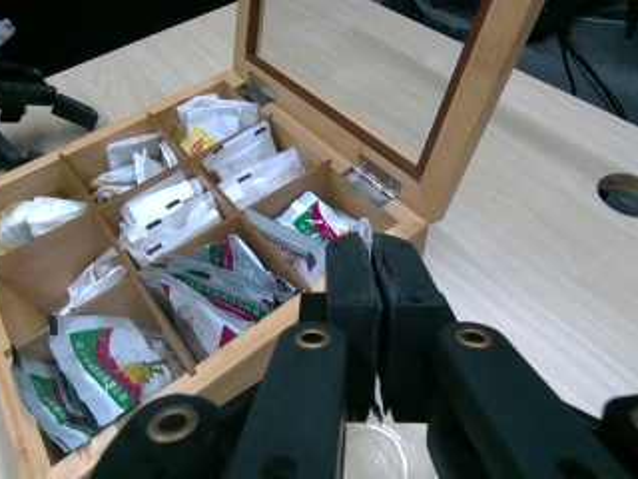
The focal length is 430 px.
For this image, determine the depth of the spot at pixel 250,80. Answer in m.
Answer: 0.352 meters from the camera.
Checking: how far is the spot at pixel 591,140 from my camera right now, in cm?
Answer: About 38.7 centimeters from the camera.
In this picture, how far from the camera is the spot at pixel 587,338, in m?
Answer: 0.277 meters, roughly.
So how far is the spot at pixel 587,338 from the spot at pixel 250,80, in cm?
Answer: Estimated: 31.0 centimeters.
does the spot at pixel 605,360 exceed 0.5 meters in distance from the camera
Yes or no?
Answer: No.
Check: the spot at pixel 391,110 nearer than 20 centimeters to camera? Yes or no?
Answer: No.
